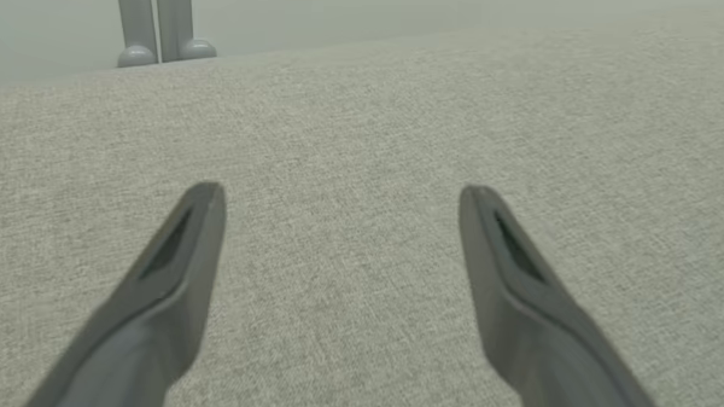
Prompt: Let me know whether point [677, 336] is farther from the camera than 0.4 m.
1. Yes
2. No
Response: 2

